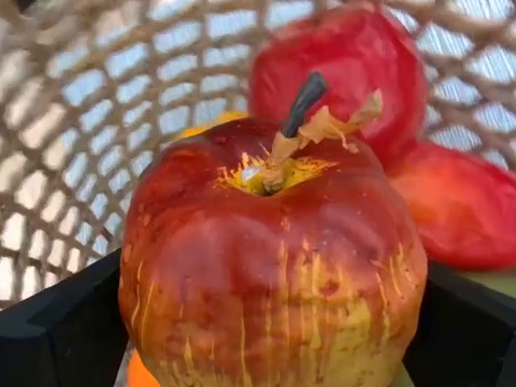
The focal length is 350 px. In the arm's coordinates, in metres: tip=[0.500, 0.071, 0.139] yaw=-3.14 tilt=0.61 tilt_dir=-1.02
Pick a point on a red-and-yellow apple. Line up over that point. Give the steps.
Red-and-yellow apple: pixel (273, 268)
Spot straight below the gripper: (261, 255)
Offset right in the image ≈ 0.014 m
Offset up in the image ≈ -0.002 m
Image right, in the arm's axes = (cos(yaw), sin(yaw)) = (cos(-3.14), sin(-3.14)) = (-1.000, -0.002)
Image up, in the arm's axes = (-sin(yaw), cos(yaw)) = (0.002, -1.000)
Move = offset right * image right + offset up * image up = 0.014 * (-1.000, -0.002) + (-0.002) * (0.002, -1.000) = (-0.014, 0.002) m
New position = tip + move = (0.500, 0.071) + (-0.014, 0.002) = (0.486, 0.073) m
Distance to move = sqrt((-0.014)^2 + 0.002^2) = 0.014 m
Lined up before the move (within 0.02 m)? 0.014 < 0.02, so yes
